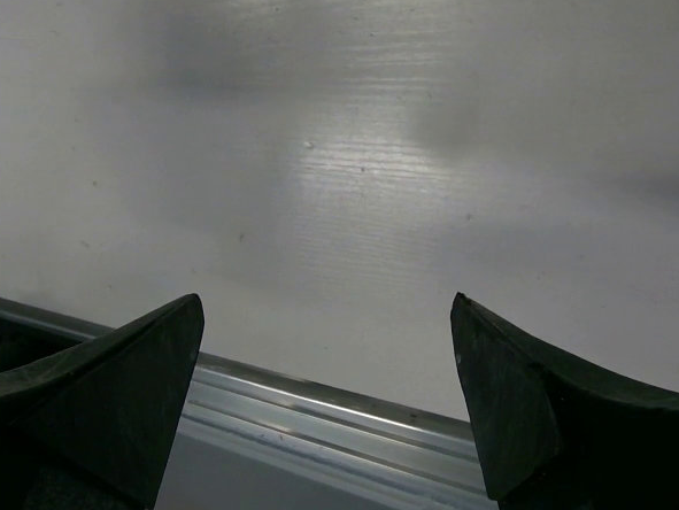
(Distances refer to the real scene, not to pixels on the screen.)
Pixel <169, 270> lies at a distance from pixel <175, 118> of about 118 mm.
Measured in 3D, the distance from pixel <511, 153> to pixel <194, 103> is 182 mm.
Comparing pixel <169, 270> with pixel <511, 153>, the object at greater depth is pixel <169, 270>.
